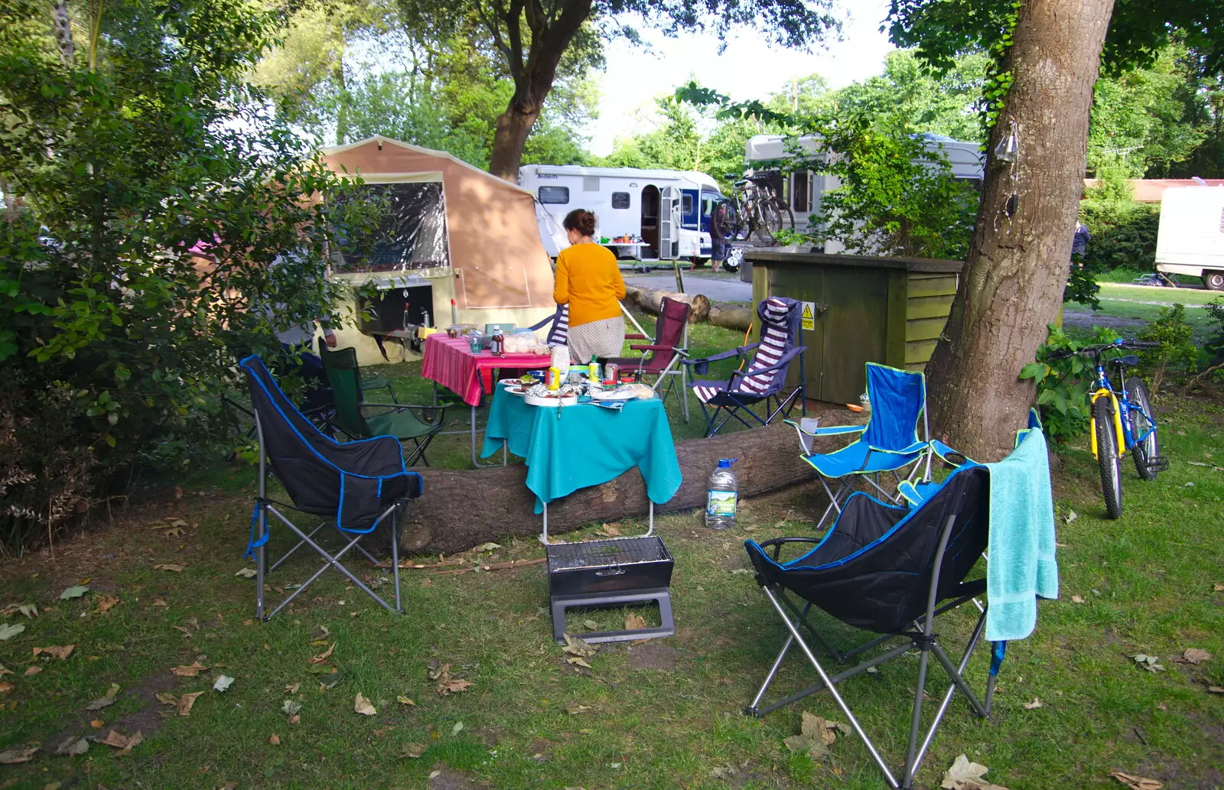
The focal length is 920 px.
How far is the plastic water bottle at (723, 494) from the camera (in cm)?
463.7
